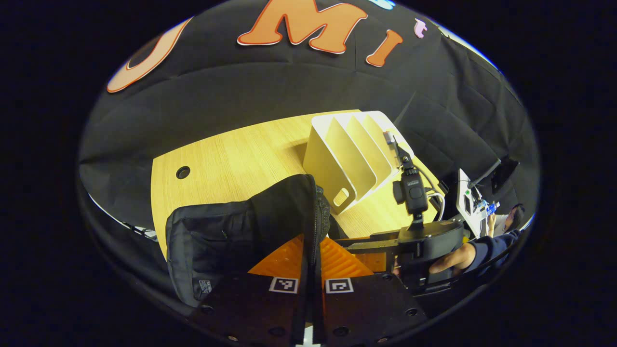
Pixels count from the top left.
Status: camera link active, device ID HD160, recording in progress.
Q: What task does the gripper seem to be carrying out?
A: It seems to be handling a soft black bag next to an upright divided holder.
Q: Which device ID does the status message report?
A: HD160
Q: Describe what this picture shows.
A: A fisheye view shows a gripper with orange-and-black fingers at a black fabric bag, beside a cream divided rack on a wooden table, with large letters on dark cloth behind.
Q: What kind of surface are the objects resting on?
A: They are on a light wood-grain tabletop with a round hole in it.
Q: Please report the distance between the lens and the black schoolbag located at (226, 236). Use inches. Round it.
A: 12 in
